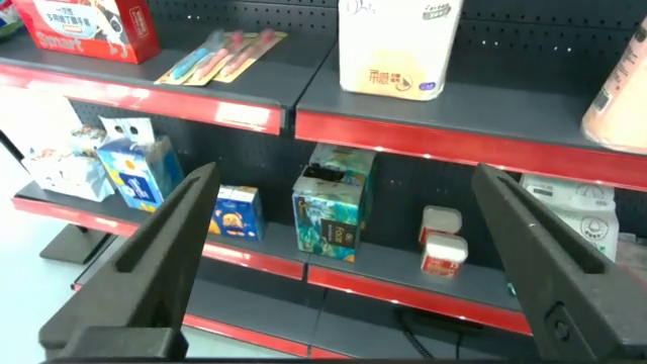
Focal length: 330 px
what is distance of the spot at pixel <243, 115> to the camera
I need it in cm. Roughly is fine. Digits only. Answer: 50
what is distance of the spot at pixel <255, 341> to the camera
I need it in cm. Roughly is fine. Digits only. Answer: 96
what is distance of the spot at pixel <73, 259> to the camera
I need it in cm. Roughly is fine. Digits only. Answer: 122
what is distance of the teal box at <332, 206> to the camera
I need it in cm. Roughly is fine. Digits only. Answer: 64
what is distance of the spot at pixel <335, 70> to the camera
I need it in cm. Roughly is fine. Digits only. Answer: 56
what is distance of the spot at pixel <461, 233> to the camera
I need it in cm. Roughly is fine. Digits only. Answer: 82
